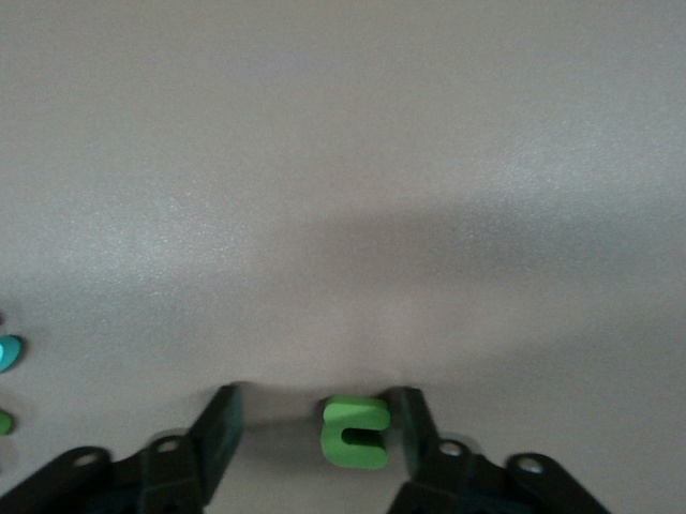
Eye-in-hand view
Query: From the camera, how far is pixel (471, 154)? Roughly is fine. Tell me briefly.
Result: The camera's distance to pixel (471, 154) comes out to 6 inches.
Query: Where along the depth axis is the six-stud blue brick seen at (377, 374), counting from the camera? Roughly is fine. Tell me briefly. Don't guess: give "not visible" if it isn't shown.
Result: not visible
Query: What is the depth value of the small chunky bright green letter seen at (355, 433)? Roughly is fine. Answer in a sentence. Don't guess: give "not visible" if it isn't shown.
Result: The estimated depth of the small chunky bright green letter seen at (355, 433) from the camera is 6 inches.
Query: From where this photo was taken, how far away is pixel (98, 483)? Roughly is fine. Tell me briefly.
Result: The depth at pixel (98, 483) is 4 inches.
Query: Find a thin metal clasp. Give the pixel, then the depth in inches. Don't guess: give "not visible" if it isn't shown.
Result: not visible
